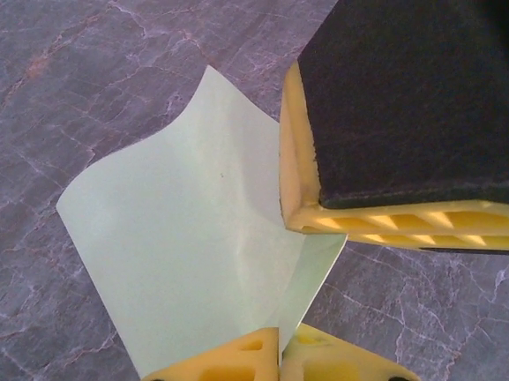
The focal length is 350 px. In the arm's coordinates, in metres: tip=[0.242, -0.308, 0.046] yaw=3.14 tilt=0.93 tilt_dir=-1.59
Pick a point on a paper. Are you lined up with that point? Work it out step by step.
Paper: at (192, 260)
Spot straight below the gripper: (281, 354)
Error right in the image ≈ -0.035 m
Error up in the image ≈ 0.034 m
Image right, in the arm's axes = (cos(yaw), sin(yaw)) = (cos(3.14), sin(3.14)) = (-1.000, 0.002)
Image up, in the arm's axes = (-sin(yaw), cos(yaw)) = (-0.002, -1.000)
Move = error right · image right + error up · image up = -0.035 · (-1.000, 0.002) + 0.034 · (-0.002, -1.000) = (0.035, -0.034) m
Target = tip + move = (0.242, -0.308) + (0.035, -0.034) = (0.277, -0.342) m
Length of the move = √(0.035² + (-0.034)²) = 0.049 m
Lined up (within 0.02 m)? 0.049 ≥ 0.02, so no
